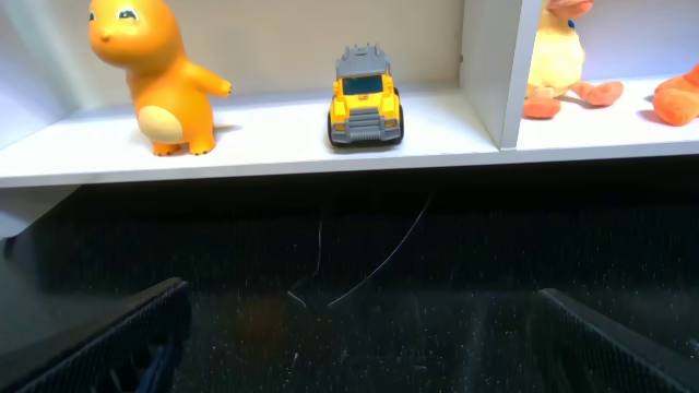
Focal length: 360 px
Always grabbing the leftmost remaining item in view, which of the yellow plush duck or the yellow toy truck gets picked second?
the yellow plush duck

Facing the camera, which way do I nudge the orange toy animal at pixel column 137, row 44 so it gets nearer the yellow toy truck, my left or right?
left

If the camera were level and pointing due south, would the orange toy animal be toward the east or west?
east

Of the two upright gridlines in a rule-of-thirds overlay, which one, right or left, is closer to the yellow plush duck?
right

